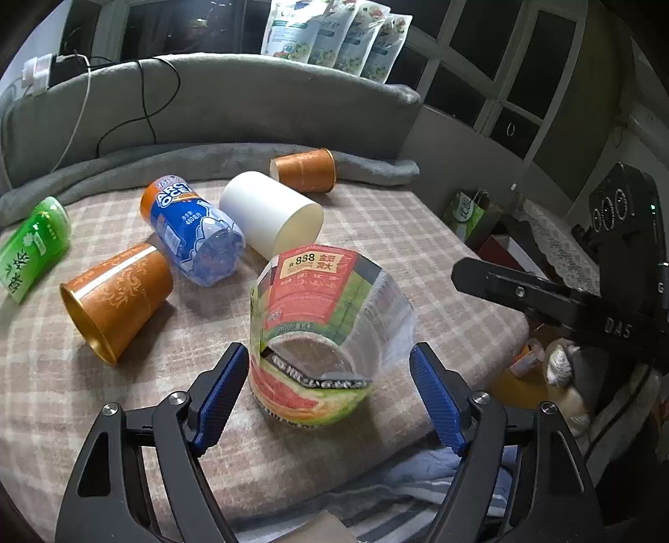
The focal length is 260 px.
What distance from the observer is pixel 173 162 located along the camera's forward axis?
0.295 m

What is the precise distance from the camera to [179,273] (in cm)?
21.9

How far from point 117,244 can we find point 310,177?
0.869 feet

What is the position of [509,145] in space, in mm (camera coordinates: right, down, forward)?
(1343, -991, 1389)

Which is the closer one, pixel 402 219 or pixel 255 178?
pixel 255 178

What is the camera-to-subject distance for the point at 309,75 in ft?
1.036

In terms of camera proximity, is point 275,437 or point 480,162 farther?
point 480,162

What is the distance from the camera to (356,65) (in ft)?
1.369

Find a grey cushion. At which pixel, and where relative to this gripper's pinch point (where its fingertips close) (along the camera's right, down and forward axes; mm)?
[234,105], offset (-144, -298, 178)

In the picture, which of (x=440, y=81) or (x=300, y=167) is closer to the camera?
(x=300, y=167)

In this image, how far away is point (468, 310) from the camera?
0.292 metres

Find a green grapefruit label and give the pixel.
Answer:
(322, 334)

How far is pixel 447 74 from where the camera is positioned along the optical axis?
1070 mm

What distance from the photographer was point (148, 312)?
0.156 metres

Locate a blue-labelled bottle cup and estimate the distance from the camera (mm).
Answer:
(192,230), 179 mm

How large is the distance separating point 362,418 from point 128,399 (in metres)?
0.175

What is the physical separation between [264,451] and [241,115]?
1.390 feet

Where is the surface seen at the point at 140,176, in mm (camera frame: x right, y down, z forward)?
(-276, -148, 279)

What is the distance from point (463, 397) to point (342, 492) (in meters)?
0.138

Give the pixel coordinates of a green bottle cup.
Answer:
(29, 247)

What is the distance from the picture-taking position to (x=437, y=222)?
0.433 metres

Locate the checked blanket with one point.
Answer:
(418, 251)

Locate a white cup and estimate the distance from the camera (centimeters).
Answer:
[272, 213], 21.5 centimeters
